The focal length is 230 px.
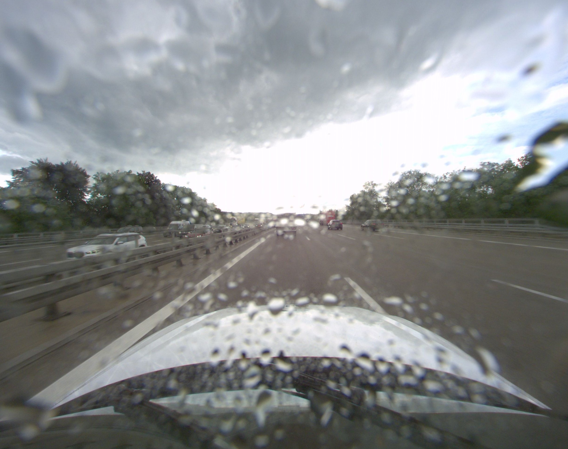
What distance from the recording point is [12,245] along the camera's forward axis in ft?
14.1

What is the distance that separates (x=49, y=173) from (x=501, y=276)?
260 ft

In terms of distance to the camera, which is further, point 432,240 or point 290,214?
point 290,214

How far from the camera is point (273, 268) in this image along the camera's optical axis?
742 centimetres

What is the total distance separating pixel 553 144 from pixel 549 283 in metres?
31.7

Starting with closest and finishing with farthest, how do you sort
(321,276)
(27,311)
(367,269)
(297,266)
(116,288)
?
(27,311) → (116,288) → (321,276) → (367,269) → (297,266)

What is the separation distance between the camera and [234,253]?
1078 cm

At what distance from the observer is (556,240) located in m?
13.4

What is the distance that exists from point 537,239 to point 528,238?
1.39 feet

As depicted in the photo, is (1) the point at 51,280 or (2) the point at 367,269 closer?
(1) the point at 51,280

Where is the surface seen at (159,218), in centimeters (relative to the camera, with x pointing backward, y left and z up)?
(-6226, 3395, 167)

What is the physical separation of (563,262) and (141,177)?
7263 cm

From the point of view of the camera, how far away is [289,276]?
6277mm

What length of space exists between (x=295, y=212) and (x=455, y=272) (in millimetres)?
17022

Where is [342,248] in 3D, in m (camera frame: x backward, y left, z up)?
(-12.04, -3.10, -1.26)

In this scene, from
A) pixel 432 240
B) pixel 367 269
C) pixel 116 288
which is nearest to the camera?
pixel 116 288

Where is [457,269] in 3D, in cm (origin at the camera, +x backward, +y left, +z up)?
(-660, -509, -131)

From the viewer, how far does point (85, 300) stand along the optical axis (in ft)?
14.1

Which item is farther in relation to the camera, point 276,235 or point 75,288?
point 276,235

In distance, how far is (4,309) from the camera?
9.15 ft

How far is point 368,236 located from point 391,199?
58710 millimetres

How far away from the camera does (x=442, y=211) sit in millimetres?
42889

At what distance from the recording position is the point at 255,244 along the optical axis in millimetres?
14847
